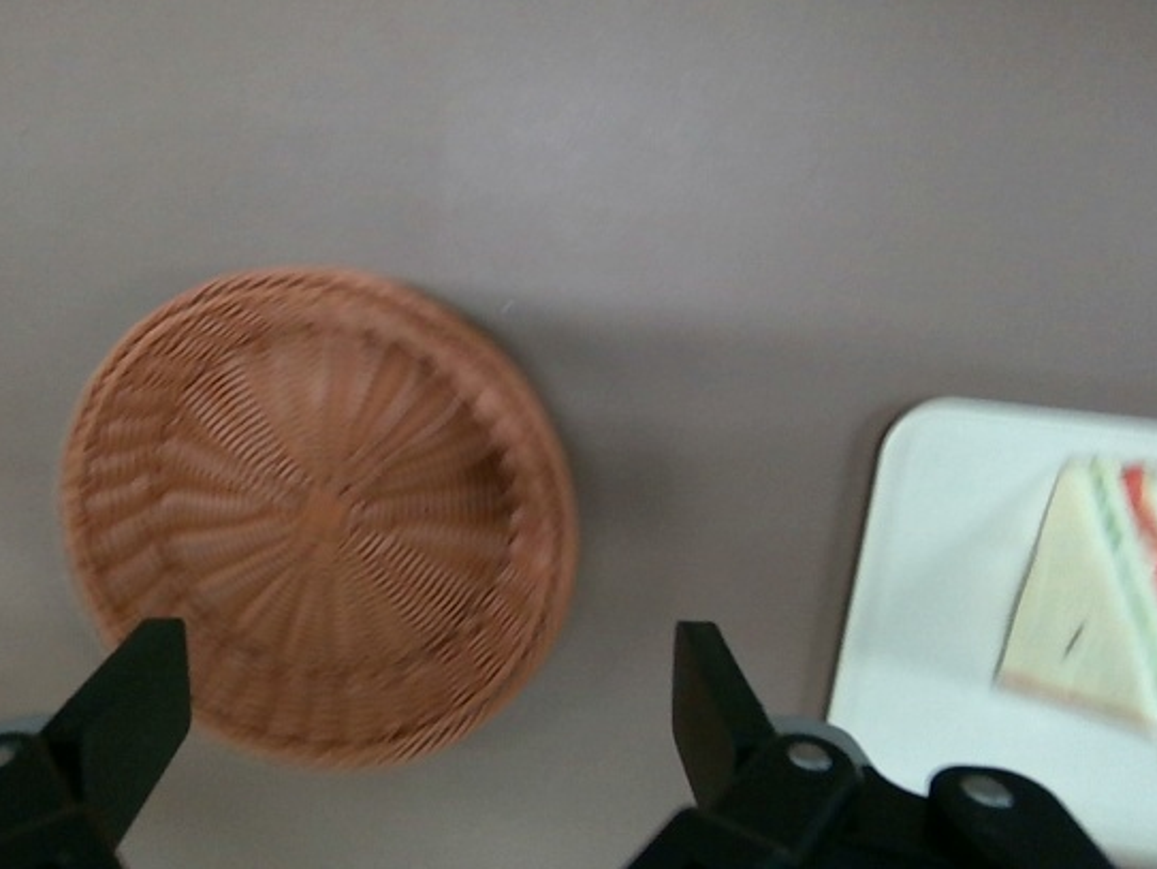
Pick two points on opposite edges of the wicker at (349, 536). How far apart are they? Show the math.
True size ~ 29.0 cm
Edges: (126, 335), (517, 689)
Size in the image = sqrt((517 - 126)**2 + (689 - 335)**2) = 527 px
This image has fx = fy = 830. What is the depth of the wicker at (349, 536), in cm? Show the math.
Depth = focal length * true size / size in the image = 830 * 29.0 / 527 = 45.7 cm
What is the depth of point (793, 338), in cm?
47.2
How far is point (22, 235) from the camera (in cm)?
50.0
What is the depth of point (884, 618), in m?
0.49
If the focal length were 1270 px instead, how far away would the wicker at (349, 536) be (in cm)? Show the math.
Depth = focal length * true size / size in the image = 1270 * 29.0 / 527 = 69.9 cm
